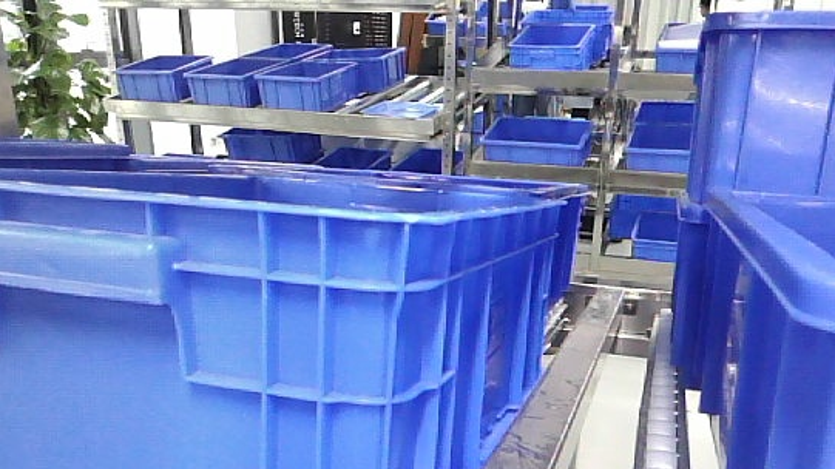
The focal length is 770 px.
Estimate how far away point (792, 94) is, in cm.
63.2
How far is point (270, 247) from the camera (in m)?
0.31
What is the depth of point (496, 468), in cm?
45.5
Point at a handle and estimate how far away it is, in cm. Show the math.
Pixel: (91, 263)
Opposite edges: (62, 292), (70, 228)
Size in the image = √((70 − 62)² + (292 − 228)²) = 64 px
Physical size ≈ 2.7 cm
Distance = focal length × physical size / size in the image = 770 × 2.7 / 64 = 32.5 cm
